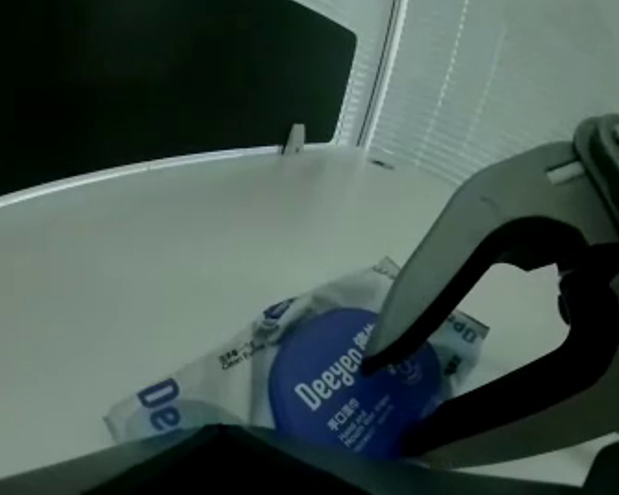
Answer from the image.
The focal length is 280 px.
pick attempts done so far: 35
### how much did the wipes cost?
can't tell from the photo

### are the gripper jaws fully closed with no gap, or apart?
apart

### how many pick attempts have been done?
35 attempts

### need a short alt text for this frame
Gripper at a Deeyeo wipes pack on a white table

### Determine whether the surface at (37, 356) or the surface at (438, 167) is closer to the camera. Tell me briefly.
Looks like the surface at (37, 356).

